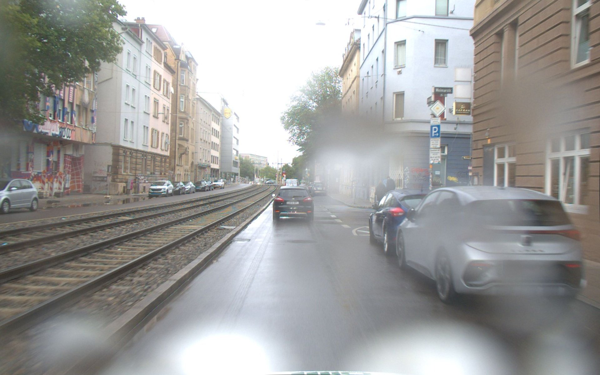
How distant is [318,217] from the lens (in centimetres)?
2145

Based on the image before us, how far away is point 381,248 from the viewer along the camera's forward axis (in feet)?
42.4

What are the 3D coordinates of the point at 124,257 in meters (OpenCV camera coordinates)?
(-3.79, 1.47, 10.62)

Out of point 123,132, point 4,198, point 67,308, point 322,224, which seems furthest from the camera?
point 123,132

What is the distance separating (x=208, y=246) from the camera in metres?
12.0

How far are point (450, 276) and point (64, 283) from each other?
5.78 metres

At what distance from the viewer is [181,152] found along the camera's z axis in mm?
72687

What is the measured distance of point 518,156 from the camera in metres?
14.0

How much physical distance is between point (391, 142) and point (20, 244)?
25665mm

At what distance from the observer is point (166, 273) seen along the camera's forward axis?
8.56 m

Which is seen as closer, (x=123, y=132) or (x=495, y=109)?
(x=495, y=109)

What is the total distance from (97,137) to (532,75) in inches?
1697

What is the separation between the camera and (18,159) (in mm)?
34479

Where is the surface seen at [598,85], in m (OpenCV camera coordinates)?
(6.07, -1.96, 10.43)

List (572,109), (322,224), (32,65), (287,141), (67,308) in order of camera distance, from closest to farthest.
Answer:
(67,308), (572,109), (322,224), (32,65), (287,141)

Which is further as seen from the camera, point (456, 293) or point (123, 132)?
point (123, 132)

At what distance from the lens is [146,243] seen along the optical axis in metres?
12.9

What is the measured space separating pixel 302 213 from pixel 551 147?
10.8 m

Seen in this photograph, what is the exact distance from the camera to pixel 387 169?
34.5 m

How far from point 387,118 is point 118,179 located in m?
27.2

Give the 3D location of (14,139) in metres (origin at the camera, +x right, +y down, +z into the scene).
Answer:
(-19.32, -2.83, 33.55)

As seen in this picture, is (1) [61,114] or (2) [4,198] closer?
(2) [4,198]

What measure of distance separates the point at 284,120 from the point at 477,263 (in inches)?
2791
